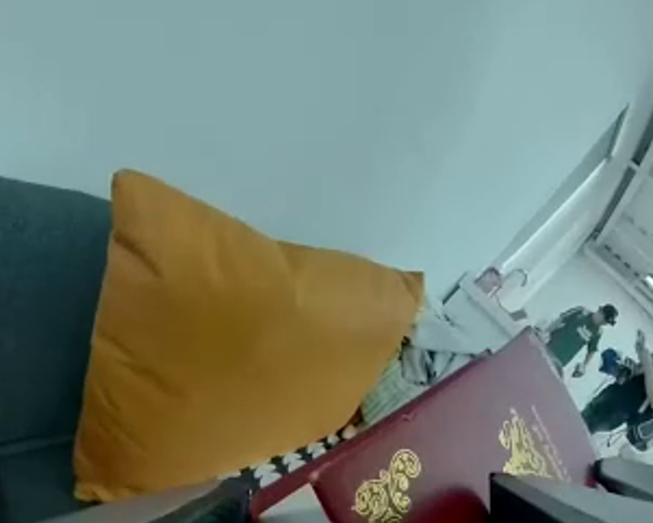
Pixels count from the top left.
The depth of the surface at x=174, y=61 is 12.2 in.
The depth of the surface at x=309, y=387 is 17.0 in.
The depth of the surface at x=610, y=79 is 36.5 in.
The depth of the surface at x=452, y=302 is 53.4 in.
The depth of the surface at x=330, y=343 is 16.1 in.
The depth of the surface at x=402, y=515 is 2.5 in.
